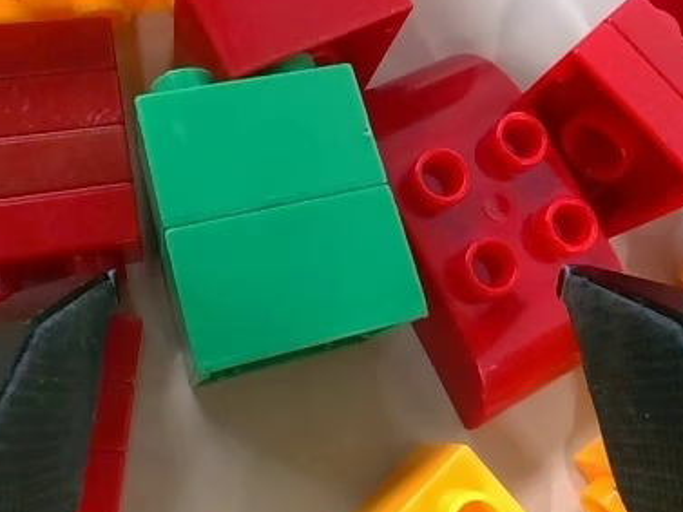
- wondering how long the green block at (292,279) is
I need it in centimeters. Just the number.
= 3.0
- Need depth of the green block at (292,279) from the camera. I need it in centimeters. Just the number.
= 9.0
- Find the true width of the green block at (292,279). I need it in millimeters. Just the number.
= 18
